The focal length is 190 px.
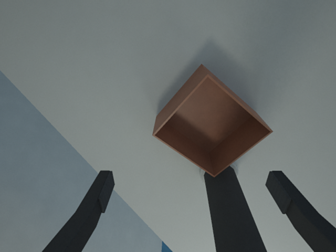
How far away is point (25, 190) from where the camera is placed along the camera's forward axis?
19.57 inches

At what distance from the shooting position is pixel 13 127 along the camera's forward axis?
53.6cm

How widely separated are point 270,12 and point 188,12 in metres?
0.128

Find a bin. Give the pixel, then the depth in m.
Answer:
[209, 123], 0.390 m

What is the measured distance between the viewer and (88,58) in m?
0.339

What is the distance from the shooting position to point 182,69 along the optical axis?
34.1cm

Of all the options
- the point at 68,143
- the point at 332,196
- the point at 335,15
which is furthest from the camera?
the point at 68,143

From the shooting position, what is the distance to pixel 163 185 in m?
0.488

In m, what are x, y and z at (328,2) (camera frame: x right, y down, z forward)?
(0.244, -0.188, 0.284)

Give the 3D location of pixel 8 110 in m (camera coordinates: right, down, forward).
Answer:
(-0.467, -0.047, 0.546)

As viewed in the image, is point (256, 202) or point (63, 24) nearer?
point (63, 24)

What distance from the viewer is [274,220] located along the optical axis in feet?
1.771

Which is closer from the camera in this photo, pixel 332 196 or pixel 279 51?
pixel 279 51

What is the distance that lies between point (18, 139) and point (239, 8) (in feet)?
2.085

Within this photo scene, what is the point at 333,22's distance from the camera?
0.972 feet

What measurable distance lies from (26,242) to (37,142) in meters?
0.273

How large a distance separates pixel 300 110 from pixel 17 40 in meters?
0.543

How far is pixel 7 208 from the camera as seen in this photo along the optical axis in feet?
1.464
